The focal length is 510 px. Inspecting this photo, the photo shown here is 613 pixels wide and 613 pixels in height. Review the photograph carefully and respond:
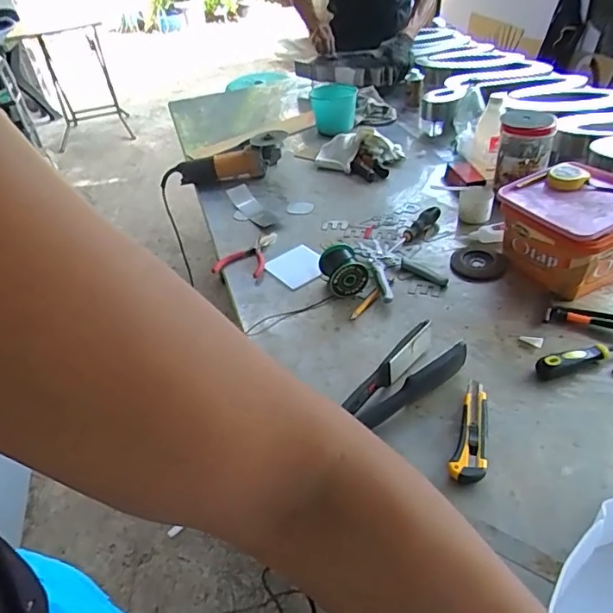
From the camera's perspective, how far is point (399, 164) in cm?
133.0

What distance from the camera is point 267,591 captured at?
4.094ft

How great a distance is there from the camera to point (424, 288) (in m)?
0.913

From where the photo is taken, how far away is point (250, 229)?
1143 mm

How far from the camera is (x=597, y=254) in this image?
79.1 centimetres

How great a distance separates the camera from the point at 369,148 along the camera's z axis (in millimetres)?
1294

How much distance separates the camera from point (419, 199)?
1.166 metres

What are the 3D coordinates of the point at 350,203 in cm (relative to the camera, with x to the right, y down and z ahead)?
(10.7, -25.1, 123.4)

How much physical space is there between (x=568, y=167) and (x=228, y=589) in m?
1.215

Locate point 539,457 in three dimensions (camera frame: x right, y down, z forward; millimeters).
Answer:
(293, 190, 640)

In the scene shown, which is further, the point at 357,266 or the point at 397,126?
the point at 397,126

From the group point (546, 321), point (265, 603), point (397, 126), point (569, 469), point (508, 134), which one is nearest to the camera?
point (569, 469)

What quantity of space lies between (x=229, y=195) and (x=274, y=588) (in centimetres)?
96.4

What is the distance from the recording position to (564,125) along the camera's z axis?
1263 mm

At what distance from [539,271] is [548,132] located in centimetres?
32.8

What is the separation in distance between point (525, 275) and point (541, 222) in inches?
4.37

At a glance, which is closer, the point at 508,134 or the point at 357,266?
the point at 357,266

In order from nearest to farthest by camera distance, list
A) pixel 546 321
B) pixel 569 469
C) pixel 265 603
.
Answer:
pixel 569 469
pixel 546 321
pixel 265 603

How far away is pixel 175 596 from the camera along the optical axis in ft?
4.154

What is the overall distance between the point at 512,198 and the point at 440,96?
726 millimetres

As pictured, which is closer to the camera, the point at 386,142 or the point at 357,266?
the point at 357,266

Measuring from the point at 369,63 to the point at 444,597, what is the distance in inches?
67.80

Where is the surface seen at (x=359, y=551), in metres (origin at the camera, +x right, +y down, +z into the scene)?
(0.024, 0.112, 0.232)
